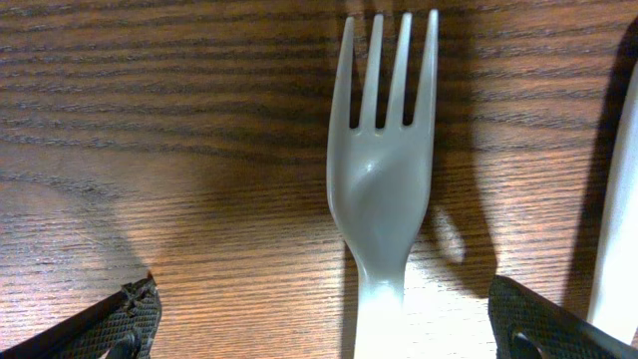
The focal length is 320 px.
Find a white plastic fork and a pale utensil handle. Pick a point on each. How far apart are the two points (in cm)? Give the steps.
White plastic fork: at (380, 159), depth ≈ 7.8 cm
Pale utensil handle: at (612, 315), depth ≈ 9.4 cm
Offset across the image ≈ 8.5 cm
Depth offset = 9.4 − 7.8 = 1.6 cm
Total distance = √(offset across the image² + depth offset²) = √(8.5² + 1.6²) = 8.6 cm
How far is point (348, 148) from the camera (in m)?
0.077
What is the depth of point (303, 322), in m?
0.102
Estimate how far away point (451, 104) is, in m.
0.078
